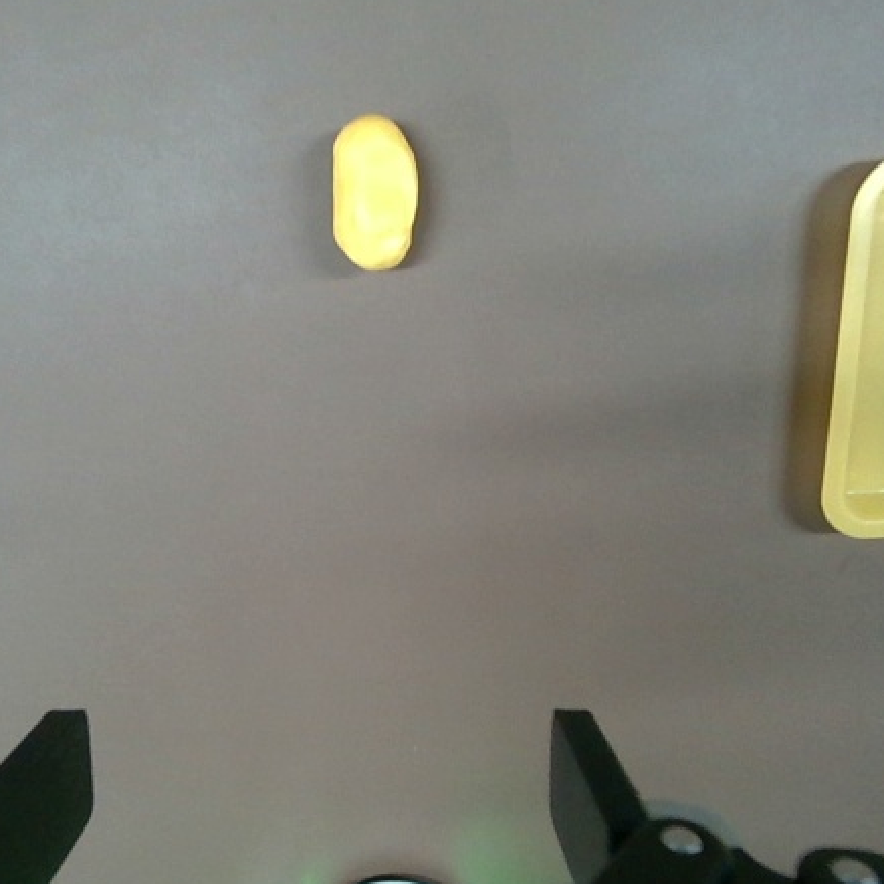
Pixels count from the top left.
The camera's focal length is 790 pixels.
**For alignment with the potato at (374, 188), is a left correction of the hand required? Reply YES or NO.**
NO

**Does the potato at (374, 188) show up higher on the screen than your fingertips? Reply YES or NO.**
YES.

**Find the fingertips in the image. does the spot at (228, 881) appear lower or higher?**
In the image, the spot at (228, 881) appears lower than the fingertips.

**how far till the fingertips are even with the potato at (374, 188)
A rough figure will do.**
The potato at (374, 188) is 31cm ahead.

